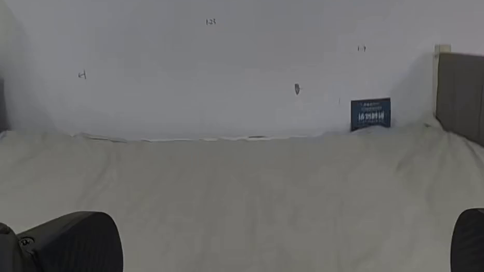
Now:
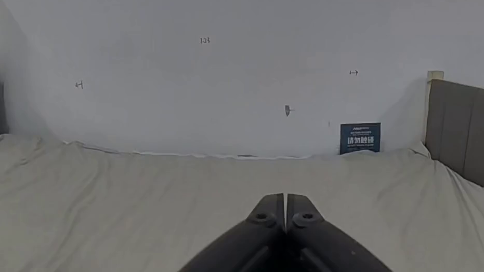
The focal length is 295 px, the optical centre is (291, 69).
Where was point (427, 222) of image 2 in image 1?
[451, 188]
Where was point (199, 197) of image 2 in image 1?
[215, 178]
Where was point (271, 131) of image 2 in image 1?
[281, 111]
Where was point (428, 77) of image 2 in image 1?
[435, 51]
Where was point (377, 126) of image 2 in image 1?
[387, 102]
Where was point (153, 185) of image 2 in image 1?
[166, 169]
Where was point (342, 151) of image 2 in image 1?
[354, 128]
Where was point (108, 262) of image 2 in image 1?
[127, 250]
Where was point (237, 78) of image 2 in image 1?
[245, 58]
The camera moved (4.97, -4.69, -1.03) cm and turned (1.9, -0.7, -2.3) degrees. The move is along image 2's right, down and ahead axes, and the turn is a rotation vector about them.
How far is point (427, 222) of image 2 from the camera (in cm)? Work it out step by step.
In image 1: (451, 188)
Lens distortion: too large to triangulate
Depth ≈ 59.1 cm
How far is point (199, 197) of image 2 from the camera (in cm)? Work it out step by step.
In image 1: (215, 178)
Lens distortion: too large to triangulate
Depth ≈ 75.8 cm
